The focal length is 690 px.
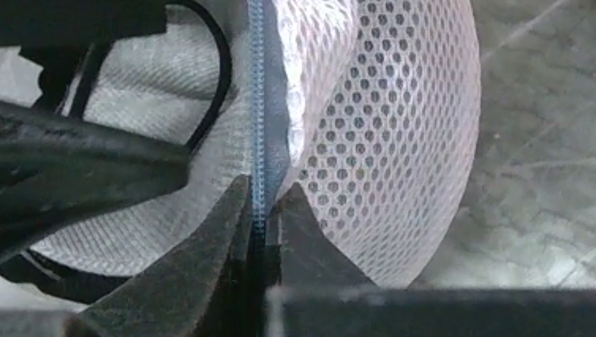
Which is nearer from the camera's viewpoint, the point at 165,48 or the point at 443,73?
the point at 443,73

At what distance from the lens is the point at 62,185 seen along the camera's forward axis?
0.444ft

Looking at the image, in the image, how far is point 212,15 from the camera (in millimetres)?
204

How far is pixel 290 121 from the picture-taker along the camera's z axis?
131mm

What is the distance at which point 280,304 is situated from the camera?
0.114 feet

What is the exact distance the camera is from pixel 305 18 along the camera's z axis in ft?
0.46

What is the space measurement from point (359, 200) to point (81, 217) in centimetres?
6.7

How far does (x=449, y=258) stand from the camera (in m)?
0.25

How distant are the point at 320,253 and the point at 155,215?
10.0 cm

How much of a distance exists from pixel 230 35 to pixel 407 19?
0.05 meters

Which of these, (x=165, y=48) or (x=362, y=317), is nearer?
(x=362, y=317)

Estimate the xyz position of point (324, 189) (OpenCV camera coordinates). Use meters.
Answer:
(0.006, 0.005, 0.164)

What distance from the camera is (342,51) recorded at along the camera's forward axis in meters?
0.16

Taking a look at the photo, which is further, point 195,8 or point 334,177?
point 195,8

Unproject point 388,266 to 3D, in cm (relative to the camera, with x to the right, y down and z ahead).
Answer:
(2.5, 2.7, 19.3)

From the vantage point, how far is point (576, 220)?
230mm

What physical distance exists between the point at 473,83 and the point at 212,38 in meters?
0.08

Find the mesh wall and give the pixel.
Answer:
(389, 97)
